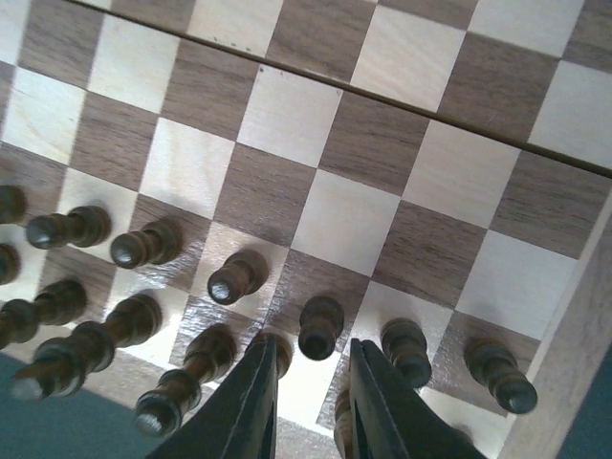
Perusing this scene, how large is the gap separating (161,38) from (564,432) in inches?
7.82

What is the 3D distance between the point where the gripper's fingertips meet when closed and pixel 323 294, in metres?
0.041

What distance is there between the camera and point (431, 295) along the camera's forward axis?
0.130 m

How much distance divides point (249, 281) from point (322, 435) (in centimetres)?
6.9

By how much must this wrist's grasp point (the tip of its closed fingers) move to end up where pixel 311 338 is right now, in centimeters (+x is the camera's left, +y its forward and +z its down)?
(0.0, 1.5, -0.1)

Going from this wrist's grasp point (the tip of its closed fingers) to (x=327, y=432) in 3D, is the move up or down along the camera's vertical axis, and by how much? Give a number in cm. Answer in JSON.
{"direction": "down", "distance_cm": 4.3}

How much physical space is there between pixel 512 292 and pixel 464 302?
1.6 centimetres

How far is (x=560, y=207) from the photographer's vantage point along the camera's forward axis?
0.398ft

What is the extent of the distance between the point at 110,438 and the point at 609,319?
21.5 cm

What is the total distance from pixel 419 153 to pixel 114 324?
11.7cm

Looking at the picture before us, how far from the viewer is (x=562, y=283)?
12.3 centimetres

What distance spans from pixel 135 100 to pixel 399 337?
125mm

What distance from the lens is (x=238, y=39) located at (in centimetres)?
13.0

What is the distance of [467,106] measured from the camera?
12.2 centimetres

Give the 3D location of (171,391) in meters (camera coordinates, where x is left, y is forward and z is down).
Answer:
(0.036, 0.103, 0.044)

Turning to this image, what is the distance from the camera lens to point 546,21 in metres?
0.117

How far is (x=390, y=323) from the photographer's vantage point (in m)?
0.132

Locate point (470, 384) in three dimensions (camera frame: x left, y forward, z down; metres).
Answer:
(-0.060, 0.131, 0.054)

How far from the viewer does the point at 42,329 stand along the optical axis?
152 millimetres

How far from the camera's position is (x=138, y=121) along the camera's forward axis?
0.137 metres

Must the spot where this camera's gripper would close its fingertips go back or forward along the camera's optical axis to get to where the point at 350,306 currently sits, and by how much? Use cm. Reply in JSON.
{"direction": "forward", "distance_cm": 3.8}

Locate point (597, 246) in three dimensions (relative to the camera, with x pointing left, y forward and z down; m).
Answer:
(-0.096, 0.121, 0.005)
